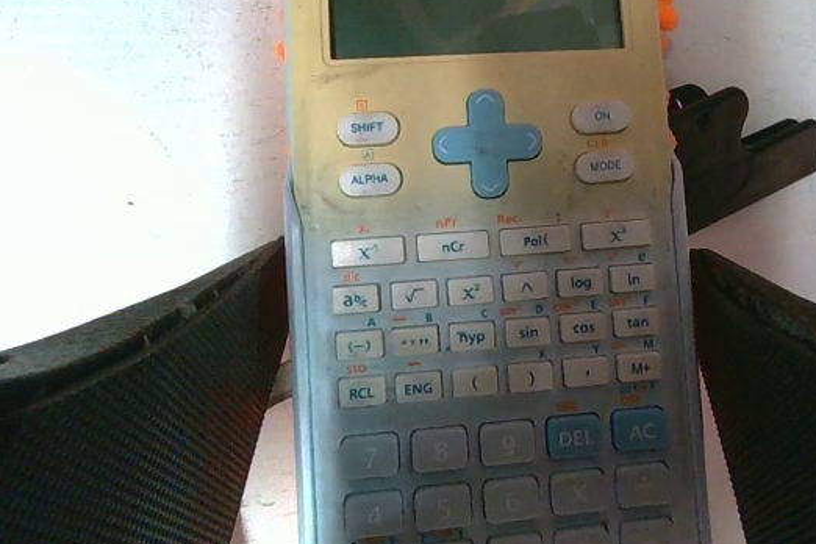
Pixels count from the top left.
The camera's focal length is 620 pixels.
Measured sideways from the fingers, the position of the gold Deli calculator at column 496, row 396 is 2 mm to the right.
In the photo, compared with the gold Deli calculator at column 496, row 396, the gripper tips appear higher.
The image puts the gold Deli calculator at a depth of 116 mm.
